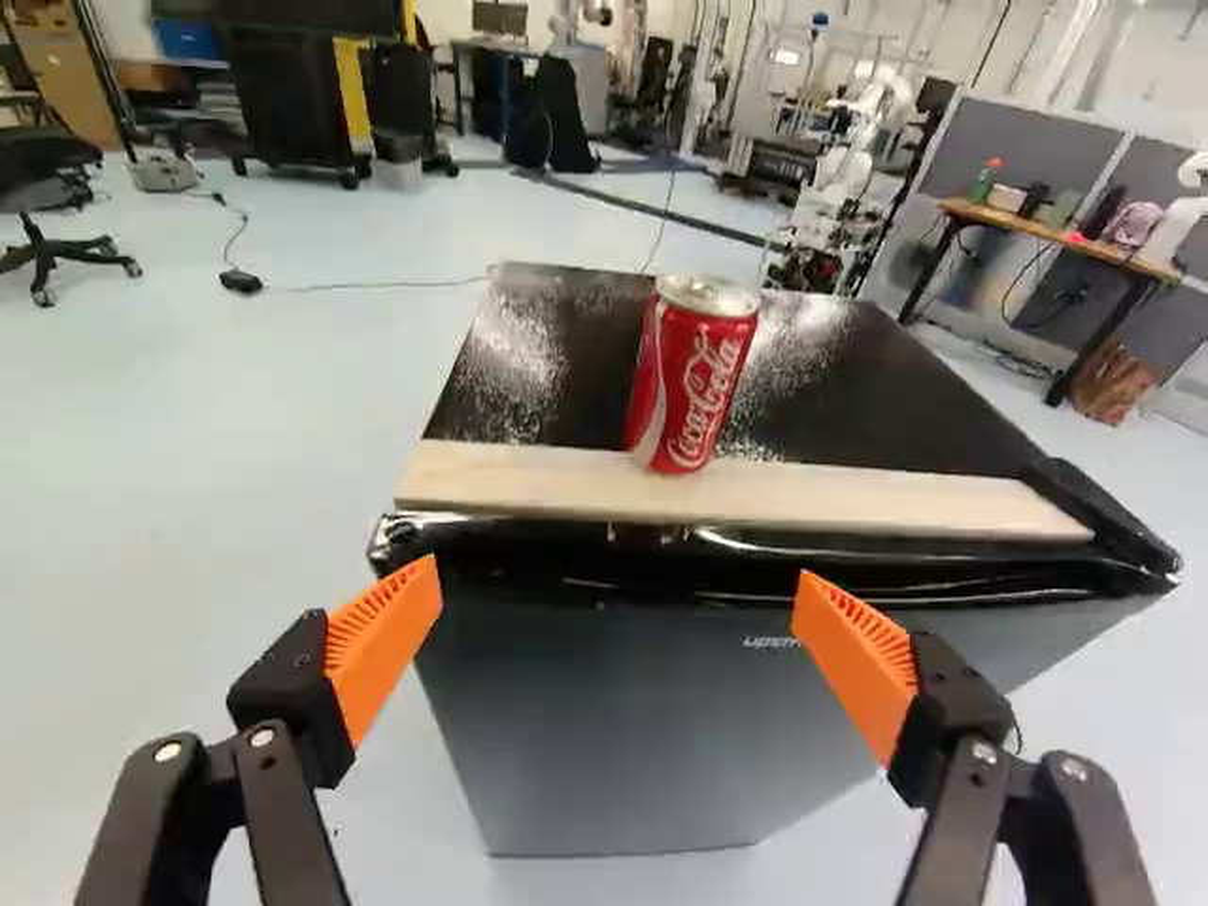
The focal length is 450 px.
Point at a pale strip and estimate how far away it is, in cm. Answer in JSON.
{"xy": [889, 497], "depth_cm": 29.1}
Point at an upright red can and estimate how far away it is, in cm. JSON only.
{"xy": [693, 376], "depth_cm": 23.4}
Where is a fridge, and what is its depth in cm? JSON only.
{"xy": [623, 727], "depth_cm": 36.0}
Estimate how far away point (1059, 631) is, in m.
0.29
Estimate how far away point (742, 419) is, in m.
0.35
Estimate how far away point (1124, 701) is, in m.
1.11
